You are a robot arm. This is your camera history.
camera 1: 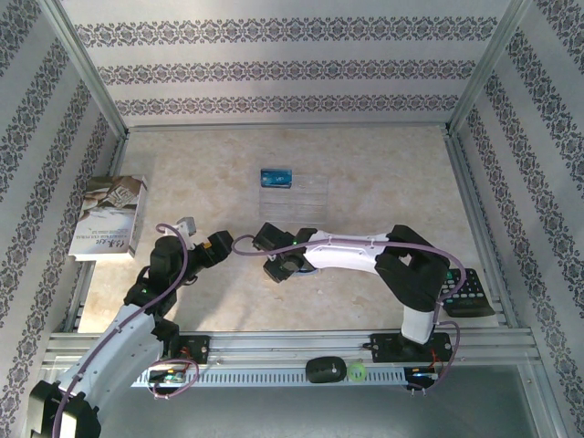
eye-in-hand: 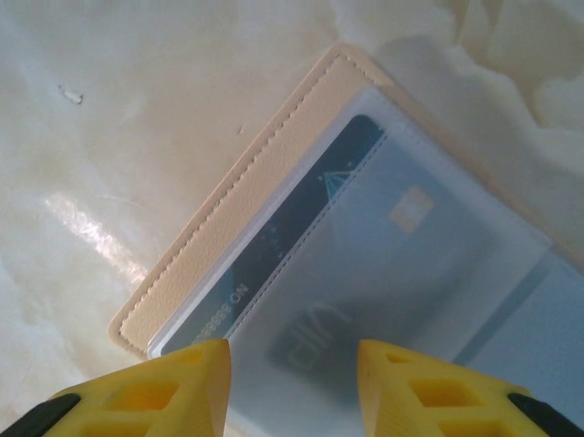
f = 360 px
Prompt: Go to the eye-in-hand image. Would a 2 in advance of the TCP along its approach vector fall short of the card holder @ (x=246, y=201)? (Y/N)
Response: N

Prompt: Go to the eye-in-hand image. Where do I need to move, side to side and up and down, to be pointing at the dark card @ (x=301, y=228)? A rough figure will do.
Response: 0 in right, then 1 in up

